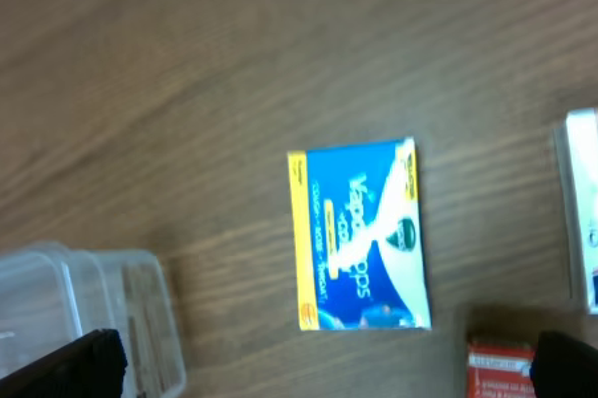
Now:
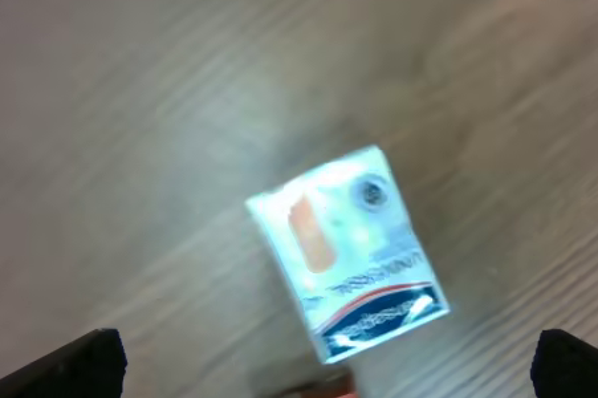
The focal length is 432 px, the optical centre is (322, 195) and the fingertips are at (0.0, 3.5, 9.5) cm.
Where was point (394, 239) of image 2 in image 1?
out of view
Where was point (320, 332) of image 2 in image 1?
[593, 272]
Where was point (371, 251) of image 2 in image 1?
out of view
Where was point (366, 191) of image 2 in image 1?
out of view
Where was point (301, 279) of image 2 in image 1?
[592, 205]
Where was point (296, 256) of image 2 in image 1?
[596, 179]
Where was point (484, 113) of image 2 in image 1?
out of view
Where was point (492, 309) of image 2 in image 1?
out of view
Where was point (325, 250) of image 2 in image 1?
out of view
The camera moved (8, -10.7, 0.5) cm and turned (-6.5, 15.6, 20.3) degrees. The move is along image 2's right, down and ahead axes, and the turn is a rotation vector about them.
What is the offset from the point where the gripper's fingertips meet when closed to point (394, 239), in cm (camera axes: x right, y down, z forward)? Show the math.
Same point in image 1: out of view, so can't triangulate
Depth by eye ≈ 24.6 cm
Right of the camera = (x - centre x) · depth / focal length = (394 - 322) · 24.6 / 432 = 4.1 cm
Down from the camera = (y - centre y) · depth / focal length = (239 - 195) · 24.6 / 432 = 2.5 cm
From the fingertips = (right, down, depth) - fingertips = (4.1, 2.5, 24.6) - (0.0, 3.5, 9.5) = (4.1, -1.0, 15.1) cm
Between the fingers? no
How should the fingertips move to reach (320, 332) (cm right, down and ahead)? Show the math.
Same point in image 1: (593, 272)
Lens distortion: small
Without the rotation = (593, 272) rotated by (6.5, -15.6, -20.3) degrees = (452, 149)
Parallax in y = 149 - 332 = -183 px
Pixels from centre = 149 - 195 = -46 px
Depth = (focal length · move down - pixels from centre · move ahead) / parallax = (432 · (-10.7) - (-46) · 0.5) / (-183) = (-4622.4 - (-23)) / (-183) = -4599.4 / (-183) = 25.1 cm
Right of the camera = (x - centre x) · depth / focal length = (320 - 322) · 25.1 / 432 = -0.1 cm
Down from the camera = (y - centre y) · depth / focal length = (332 - 195) · 25.1 / 432 = 8.0 cm
From the fingertips = (right, down, depth) - fingertips = (-0.1, 8.0, 25.1) - (0.0, 3.5, 9.5) = (-0.1, 4.5, 15.6) cm
Between the fingers? no
